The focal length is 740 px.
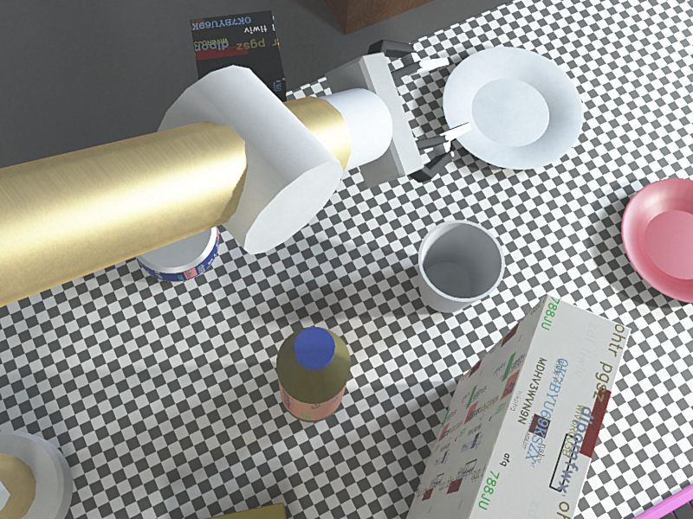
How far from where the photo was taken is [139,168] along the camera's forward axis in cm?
37.4

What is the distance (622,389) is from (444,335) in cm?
18.2

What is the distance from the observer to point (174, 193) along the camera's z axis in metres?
0.385

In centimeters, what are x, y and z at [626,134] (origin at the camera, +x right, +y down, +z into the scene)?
(31.6, -14.1, 83.5)

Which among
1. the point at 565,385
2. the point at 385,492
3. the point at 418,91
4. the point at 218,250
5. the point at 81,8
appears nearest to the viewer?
the point at 565,385

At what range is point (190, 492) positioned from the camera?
2.219 ft

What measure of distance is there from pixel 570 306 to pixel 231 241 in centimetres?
39.9

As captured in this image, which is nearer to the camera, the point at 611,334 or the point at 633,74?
the point at 611,334

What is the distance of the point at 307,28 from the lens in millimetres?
1756

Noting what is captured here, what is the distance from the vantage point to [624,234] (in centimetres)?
76.9

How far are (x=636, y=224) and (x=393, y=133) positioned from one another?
353mm

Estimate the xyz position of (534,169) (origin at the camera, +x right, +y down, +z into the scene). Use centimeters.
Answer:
(20.7, -9.9, 81.3)

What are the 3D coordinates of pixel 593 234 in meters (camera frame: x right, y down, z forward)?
(0.263, -0.026, 0.789)

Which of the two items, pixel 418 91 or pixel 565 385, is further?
pixel 418 91

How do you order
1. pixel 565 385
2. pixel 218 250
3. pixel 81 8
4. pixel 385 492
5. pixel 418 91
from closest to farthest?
pixel 565 385 → pixel 385 492 → pixel 218 250 → pixel 418 91 → pixel 81 8

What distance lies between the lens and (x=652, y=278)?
0.759m

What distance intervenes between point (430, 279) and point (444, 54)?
0.280 m

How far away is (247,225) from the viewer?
428 millimetres

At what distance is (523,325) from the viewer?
0.500 metres

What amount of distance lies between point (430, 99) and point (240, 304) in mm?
318

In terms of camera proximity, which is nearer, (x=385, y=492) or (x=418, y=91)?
(x=385, y=492)

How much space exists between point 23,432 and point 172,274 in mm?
198

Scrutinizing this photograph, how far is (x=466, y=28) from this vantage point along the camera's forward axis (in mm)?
873
